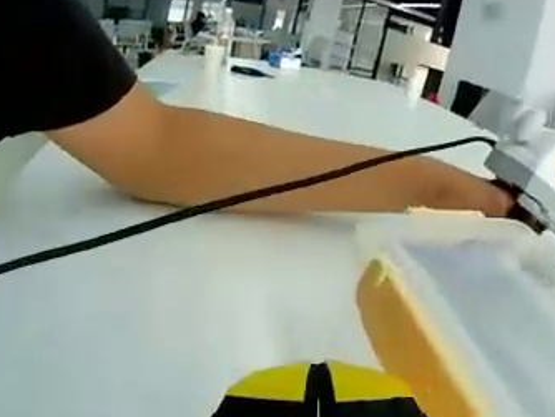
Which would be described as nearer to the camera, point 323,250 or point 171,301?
point 171,301

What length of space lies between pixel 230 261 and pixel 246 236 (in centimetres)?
3.7

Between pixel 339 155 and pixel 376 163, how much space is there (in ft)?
0.103

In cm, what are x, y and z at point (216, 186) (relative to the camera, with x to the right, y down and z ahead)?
(-5.0, -1.8, 28.6)

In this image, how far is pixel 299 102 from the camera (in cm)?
82.5

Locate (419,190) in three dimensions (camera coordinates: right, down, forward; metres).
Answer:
(0.121, -0.016, 0.284)

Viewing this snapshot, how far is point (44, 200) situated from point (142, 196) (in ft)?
0.348

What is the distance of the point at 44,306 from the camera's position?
182 mm

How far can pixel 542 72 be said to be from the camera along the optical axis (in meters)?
2.079

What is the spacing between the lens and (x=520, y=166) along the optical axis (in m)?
0.227

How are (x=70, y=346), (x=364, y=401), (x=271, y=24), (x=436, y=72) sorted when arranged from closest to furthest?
(x=364, y=401), (x=70, y=346), (x=436, y=72), (x=271, y=24)

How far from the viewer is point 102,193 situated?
1.030 feet

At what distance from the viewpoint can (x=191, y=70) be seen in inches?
42.09

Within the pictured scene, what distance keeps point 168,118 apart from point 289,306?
6.97 inches

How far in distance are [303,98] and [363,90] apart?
484 millimetres

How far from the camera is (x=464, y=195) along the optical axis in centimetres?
26.3

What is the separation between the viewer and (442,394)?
3.58 inches

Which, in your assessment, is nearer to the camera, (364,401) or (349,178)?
(364,401)

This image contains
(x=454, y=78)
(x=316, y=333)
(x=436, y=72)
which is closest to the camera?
(x=316, y=333)

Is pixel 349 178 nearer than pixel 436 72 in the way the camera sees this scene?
Yes

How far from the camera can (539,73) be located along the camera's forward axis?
208.2cm

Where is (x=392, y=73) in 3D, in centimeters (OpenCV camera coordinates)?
(205.9, -247.5, 583.9)

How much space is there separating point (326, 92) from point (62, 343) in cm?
100.4
